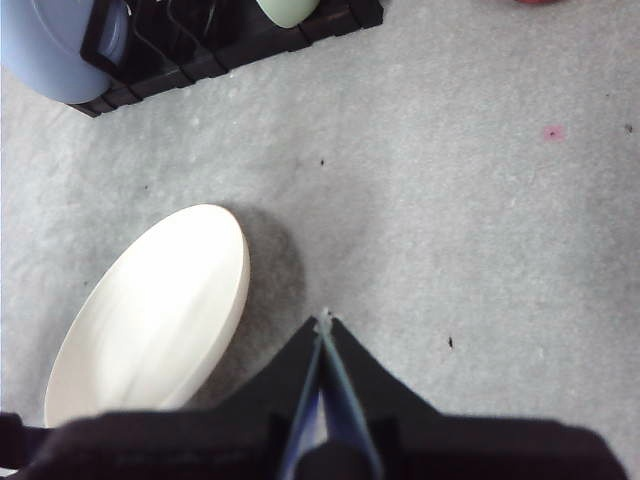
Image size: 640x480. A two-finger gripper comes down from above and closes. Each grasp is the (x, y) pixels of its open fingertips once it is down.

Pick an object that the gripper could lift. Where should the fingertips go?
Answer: [[232, 283], [284, 246]]

